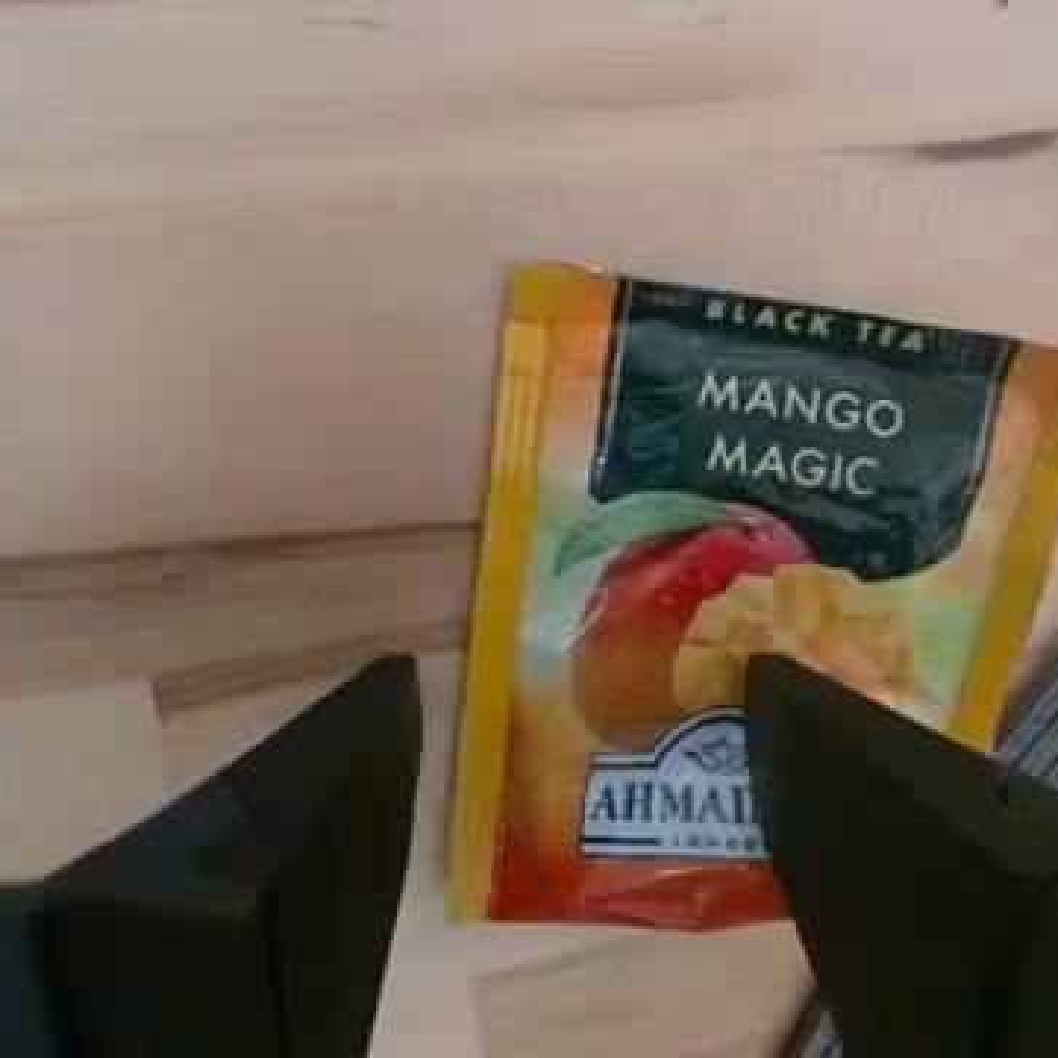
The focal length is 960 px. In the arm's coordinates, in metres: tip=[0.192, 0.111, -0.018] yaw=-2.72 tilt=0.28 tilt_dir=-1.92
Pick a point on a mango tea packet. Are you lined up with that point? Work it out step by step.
Mango tea packet: at (756, 589)
Going straight down, the gripper lands at: (586, 703)
Offset right in the image: about 0.018 m
Offset up in the image: about 0.014 m
Image right, in the arm's axes = (cos(yaw), sin(yaw)) = (cos(-2.72), sin(-2.72)) = (-0.912, -0.409)
Image up, in the arm's axes = (-sin(yaw), cos(yaw)) = (0.409, -0.912)
Move = offset right * image right + offset up * image up = 0.018 * (-0.912, -0.409) + 0.014 * (0.409, -0.912) = (-0.011, -0.020) m
Target = tip + move = (0.192, 0.111) + (-0.011, -0.020) = (0.181, 0.091) m
Length of the move = sqrt((-0.011)^2 + (-0.020)^2) = 0.023 m
Lined up (within 0.02 m)? 0.023 >= 0.02, so no
